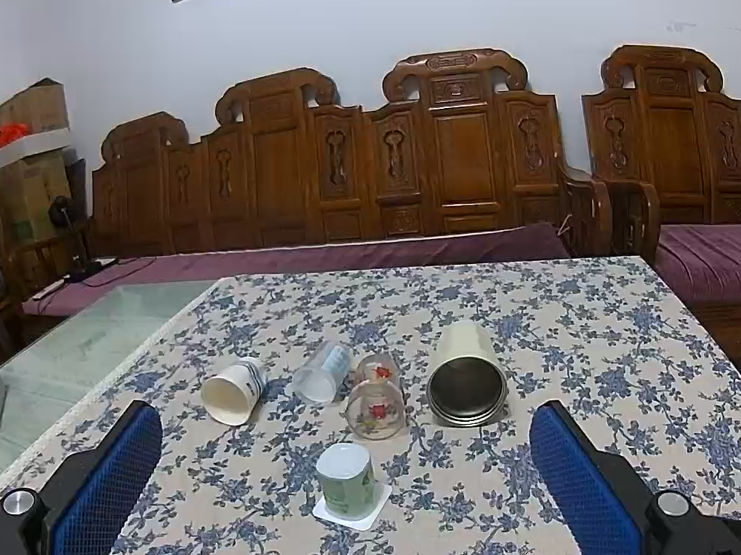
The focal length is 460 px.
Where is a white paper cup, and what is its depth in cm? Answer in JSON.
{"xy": [230, 394], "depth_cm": 54.7}
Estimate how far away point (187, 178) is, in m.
1.866
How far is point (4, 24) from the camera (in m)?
1.805
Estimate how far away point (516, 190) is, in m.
1.485
